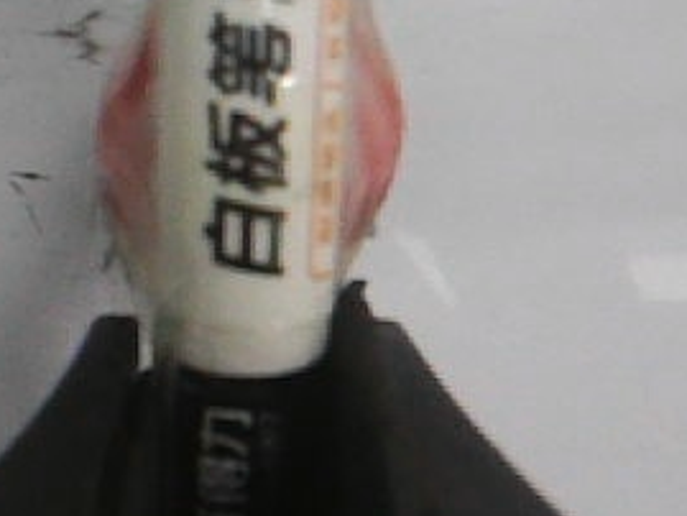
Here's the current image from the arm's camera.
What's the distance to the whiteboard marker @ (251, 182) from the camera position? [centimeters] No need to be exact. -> It's about 9 cm away.
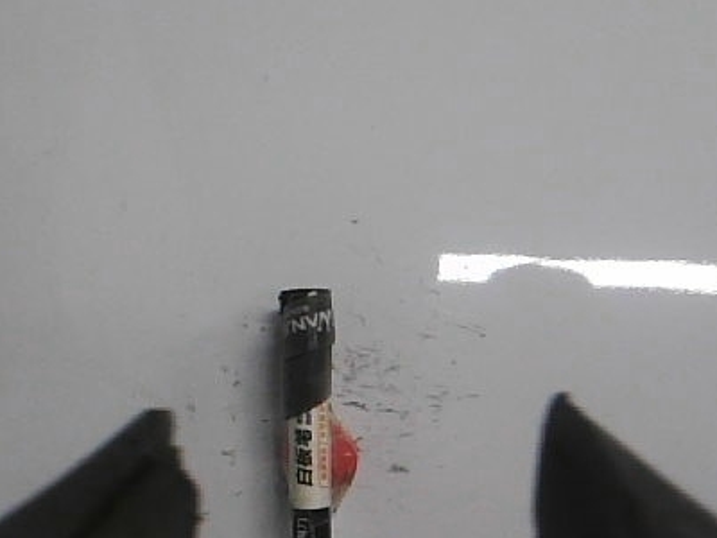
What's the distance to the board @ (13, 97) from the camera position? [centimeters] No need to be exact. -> It's about 36 cm away.
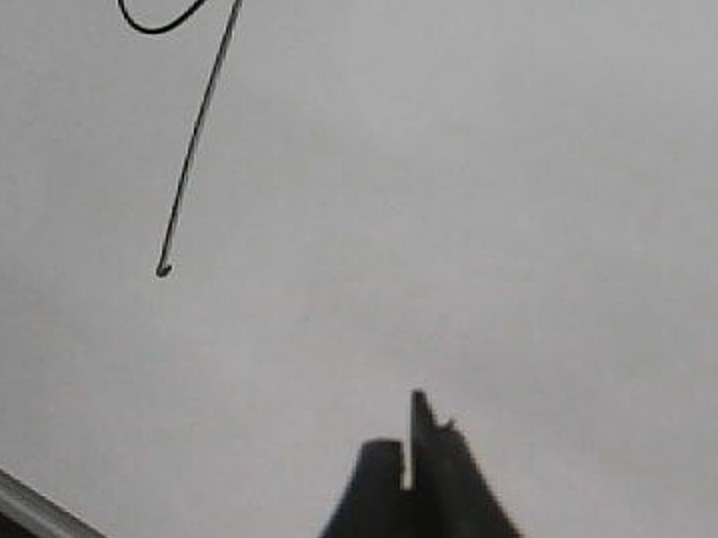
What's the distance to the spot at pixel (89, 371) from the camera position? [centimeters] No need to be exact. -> It's about 44 cm away.
